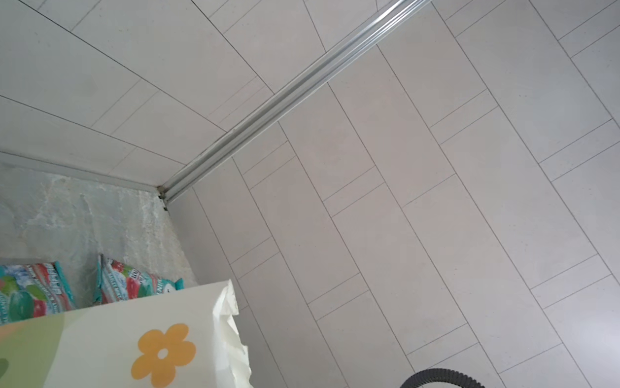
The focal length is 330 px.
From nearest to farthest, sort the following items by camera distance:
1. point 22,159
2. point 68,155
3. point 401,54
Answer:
point 22,159
point 68,155
point 401,54

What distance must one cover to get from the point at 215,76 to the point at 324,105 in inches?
9.38

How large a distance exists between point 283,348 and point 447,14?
0.725 metres

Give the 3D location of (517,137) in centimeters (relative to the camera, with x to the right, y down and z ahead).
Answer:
(38.9, -9.6, 63.0)

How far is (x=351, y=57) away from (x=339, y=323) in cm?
52.2

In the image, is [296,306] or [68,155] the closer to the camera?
[68,155]

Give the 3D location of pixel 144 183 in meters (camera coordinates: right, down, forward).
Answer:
(-0.370, -0.018, 0.745)

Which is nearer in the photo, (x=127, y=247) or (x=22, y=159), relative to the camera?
(x=22, y=159)

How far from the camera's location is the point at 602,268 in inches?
22.22

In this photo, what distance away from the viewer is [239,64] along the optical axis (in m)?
0.612

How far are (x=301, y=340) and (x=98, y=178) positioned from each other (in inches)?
19.34

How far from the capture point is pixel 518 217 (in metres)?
0.611

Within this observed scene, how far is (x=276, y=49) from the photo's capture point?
0.630m

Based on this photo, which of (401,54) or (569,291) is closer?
(569,291)

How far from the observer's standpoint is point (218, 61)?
582mm

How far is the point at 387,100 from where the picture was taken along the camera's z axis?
70.5cm

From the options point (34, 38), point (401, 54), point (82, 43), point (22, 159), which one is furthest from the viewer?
point (401, 54)

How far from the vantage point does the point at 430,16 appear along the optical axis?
2.301 ft

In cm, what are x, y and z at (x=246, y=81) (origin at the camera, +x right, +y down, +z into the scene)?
(-12.2, -19.7, 66.0)

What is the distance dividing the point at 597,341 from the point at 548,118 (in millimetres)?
381

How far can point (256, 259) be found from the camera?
28.86 inches

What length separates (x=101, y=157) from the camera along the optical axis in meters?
0.614

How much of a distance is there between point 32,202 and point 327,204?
49.0cm
